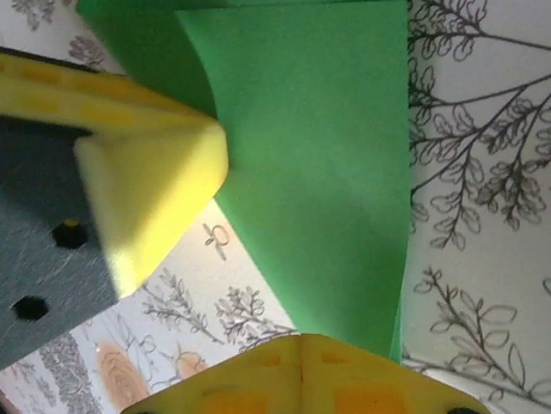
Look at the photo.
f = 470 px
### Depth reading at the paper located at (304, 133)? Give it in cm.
about 9.6cm

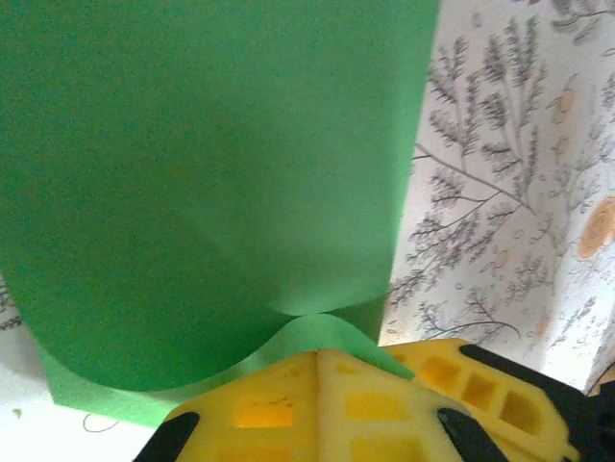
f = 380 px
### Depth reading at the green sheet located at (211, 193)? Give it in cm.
about 8.4cm

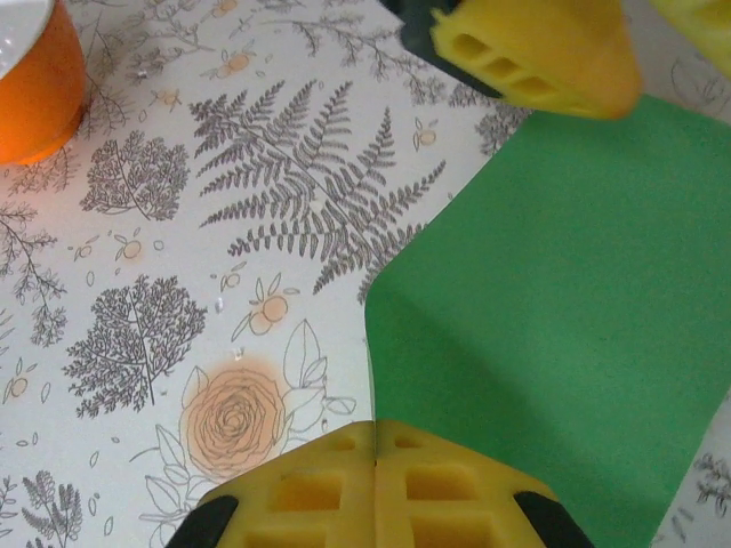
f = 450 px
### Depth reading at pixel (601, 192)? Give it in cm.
about 16.1cm

